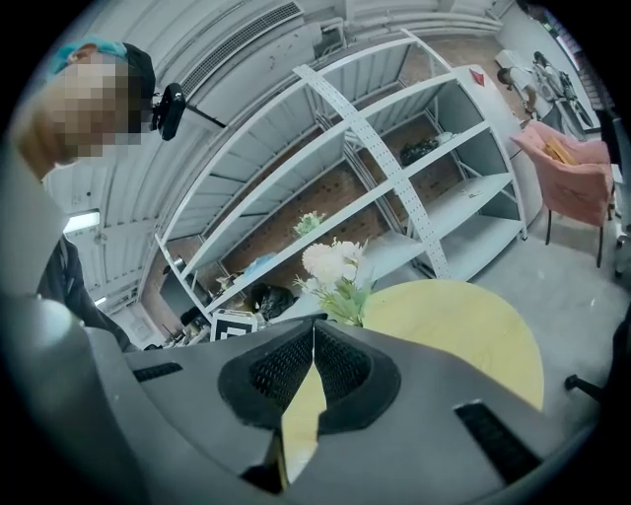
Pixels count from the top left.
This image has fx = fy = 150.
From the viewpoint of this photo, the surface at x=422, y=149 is 773mm away.
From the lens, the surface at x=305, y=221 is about 1041mm away.
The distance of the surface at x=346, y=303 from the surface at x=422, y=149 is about 1149mm.
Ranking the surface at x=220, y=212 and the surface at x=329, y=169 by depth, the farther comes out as the surface at x=220, y=212.
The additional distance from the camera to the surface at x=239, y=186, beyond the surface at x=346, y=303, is 1167mm.
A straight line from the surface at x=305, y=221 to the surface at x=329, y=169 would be 649mm long.
